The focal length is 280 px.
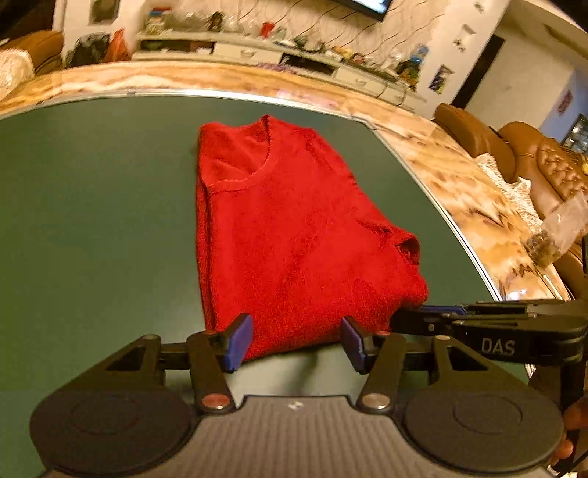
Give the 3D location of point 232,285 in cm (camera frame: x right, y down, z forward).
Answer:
(-4.1, 2.0, 16.9)

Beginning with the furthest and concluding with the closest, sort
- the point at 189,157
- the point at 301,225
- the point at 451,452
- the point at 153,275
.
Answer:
1. the point at 189,157
2. the point at 301,225
3. the point at 153,275
4. the point at 451,452

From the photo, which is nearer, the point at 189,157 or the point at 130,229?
the point at 130,229

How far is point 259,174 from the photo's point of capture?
0.24m

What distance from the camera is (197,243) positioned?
0.639 feet

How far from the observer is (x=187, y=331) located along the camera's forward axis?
156mm

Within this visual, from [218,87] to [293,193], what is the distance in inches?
14.32

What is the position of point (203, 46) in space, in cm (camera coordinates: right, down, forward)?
(-61.5, -136.0, 131.4)

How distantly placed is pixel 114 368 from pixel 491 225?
62.3 cm

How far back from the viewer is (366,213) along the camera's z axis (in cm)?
24.9

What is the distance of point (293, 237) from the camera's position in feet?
0.65

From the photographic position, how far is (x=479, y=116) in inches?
109.35

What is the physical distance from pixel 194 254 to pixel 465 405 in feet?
0.61

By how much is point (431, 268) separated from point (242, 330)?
239mm

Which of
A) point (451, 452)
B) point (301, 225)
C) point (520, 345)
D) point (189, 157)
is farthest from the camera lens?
point (189, 157)

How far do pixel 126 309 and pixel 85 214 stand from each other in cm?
9.9

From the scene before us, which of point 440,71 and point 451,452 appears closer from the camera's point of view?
point 451,452

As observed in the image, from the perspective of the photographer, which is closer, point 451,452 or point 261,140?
point 451,452

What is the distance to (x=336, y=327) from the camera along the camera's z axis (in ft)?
0.56

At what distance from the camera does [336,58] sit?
1598 mm

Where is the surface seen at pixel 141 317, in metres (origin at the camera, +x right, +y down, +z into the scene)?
(-0.099, 0.040, 0.149)

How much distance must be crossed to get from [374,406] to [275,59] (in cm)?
197.9

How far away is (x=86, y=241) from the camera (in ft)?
0.53
